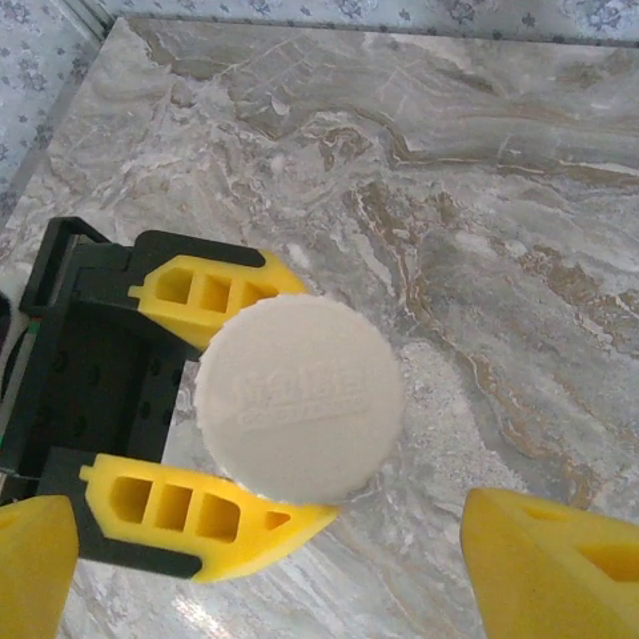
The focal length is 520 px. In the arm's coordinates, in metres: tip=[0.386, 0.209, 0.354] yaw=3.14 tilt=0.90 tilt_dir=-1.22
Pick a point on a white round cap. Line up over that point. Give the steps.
White round cap: pixel (301, 396)
Where the gripper would land: (268, 516)
Offset right in the image ≈ 0.007 m
Offset up in the image ≈ 0.021 m
Image right, in the arm's axes = (cos(yaw), sin(yaw)) = (cos(3.14), sin(3.14)) = (-1.000, 0.002)
Image up, in the arm's axes = (-sin(yaw), cos(yaw)) = (-0.002, -1.000)
Move = offset right · image right + offset up · image up = 0.007 · (-1.000, 0.002) + 0.021 · (-0.002, -1.000) = (-0.007, -0.021) m
Target = tip + move = (0.386, 0.209) + (-0.007, -0.021) = (0.379, 0.188) m
Distance to move = √((-0.007)² + (-0.021)²) = 0.022 m
Already lined up (within 0.02 m)? 0.022 ≥ 0.02, so no
